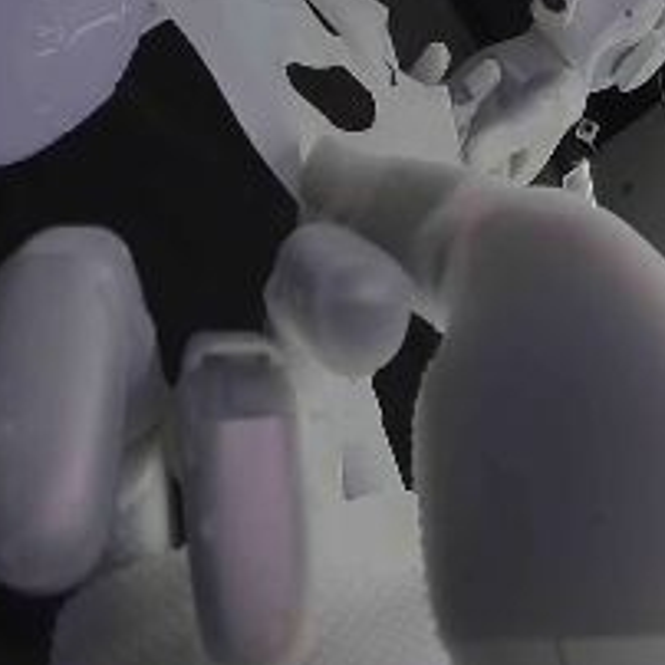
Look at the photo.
**Estimate the true distance between pixel column 192, row 205 and pixel column 47, row 176. I need it in centimeters. Number only.**
28.5

**Estimate the true distance between pixel column 70, row 202 and pixel column 31, row 215. I need it in centimeters. Number only.**
7.5

**Estimate the true distance between pixel column 235, row 245 and pixel column 409, row 21. I need it in centimeters. Number only.**
146.8

**Given pixel column 409, row 21 and pixel column 176, row 235, return the one closer to the camera.**
pixel column 176, row 235

